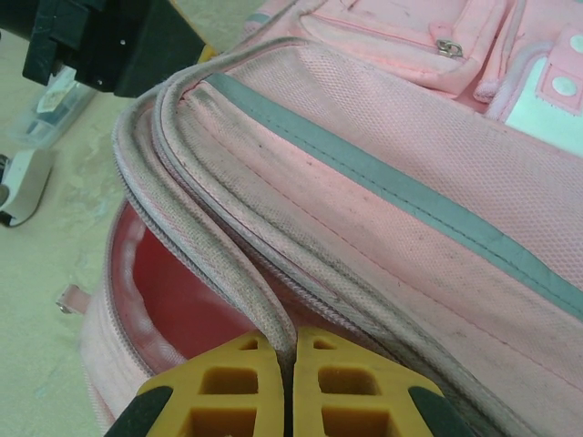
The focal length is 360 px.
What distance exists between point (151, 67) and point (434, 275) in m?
0.168

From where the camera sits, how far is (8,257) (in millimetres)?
275

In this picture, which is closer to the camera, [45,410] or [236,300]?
[236,300]

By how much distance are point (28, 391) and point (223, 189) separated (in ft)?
0.748

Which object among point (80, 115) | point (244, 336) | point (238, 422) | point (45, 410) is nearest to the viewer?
point (238, 422)

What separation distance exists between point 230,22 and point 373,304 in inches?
15.16

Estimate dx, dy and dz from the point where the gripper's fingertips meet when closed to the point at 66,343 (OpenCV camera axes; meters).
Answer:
(-0.153, 0.049, 0.142)

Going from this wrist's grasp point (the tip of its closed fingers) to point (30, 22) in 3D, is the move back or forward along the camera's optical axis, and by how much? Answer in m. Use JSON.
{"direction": "forward", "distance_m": 0.061}

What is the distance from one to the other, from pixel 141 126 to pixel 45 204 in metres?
0.250

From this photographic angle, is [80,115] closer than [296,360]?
No

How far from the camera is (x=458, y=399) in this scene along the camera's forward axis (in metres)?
0.091

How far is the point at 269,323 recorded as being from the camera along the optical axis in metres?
0.081

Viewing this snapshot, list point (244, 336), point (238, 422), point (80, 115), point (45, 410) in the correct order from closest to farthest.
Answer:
point (238, 422), point (244, 336), point (45, 410), point (80, 115)

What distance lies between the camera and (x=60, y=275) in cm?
26.2

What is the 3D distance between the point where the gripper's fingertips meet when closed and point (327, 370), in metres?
0.023

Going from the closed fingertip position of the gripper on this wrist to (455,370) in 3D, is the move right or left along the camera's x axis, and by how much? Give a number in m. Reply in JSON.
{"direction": "right", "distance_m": 0.041}

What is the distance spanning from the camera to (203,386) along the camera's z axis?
6.6 centimetres

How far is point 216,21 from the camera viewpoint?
0.386m

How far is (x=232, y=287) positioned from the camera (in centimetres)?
8.2

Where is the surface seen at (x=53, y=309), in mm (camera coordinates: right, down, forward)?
(-170, 65, 249)

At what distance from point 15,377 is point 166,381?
237 mm

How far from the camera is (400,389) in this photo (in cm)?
6.3

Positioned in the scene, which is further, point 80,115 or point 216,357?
point 80,115

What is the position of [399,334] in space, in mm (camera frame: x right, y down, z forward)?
(27, 30, 90)

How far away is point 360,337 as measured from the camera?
92 mm

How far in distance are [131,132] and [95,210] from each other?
0.710 feet

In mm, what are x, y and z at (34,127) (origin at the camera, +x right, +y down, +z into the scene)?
(-239, -83, 324)
